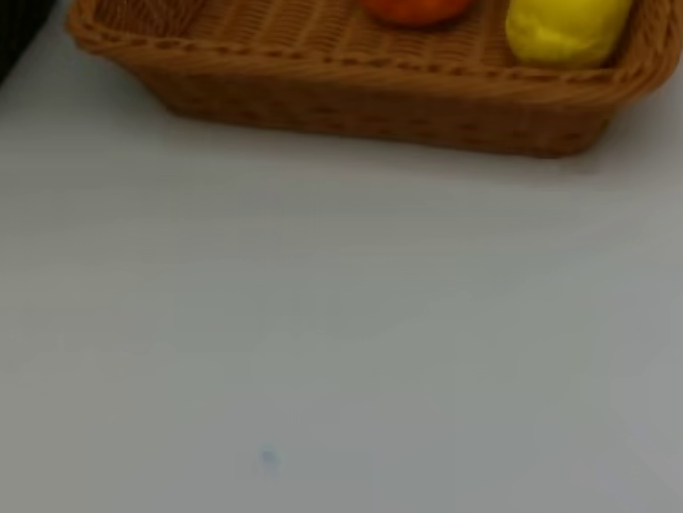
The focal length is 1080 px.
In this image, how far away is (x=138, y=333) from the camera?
493 millimetres

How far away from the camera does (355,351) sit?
0.47m

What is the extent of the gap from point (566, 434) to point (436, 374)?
6.0 centimetres

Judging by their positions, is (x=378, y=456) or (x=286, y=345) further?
(x=286, y=345)

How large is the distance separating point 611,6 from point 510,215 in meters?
0.11

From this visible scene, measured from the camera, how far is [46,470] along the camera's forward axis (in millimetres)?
446

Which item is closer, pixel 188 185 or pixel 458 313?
pixel 458 313

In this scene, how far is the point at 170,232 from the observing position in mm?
537

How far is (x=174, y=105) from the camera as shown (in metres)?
0.58

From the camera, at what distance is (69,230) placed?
1.786 ft

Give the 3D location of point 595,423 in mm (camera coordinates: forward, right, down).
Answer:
(439, 102, 67)

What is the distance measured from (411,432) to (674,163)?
8.04 inches

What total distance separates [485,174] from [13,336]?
240mm

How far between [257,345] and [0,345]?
118mm

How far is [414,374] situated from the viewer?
463 mm

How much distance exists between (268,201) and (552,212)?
0.459 ft

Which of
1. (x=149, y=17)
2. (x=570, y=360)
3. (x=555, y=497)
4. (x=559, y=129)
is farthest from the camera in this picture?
(x=149, y=17)

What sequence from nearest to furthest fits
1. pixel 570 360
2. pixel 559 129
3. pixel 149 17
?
pixel 570 360 → pixel 559 129 → pixel 149 17

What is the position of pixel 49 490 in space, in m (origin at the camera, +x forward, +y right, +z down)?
(0.439, -0.118, 0.095)

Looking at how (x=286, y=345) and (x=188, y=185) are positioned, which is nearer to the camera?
(x=286, y=345)

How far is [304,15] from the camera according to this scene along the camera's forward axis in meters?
0.63

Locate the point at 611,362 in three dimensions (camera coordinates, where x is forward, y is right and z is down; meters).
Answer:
(0.460, 0.114, 0.045)

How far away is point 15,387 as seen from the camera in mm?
478
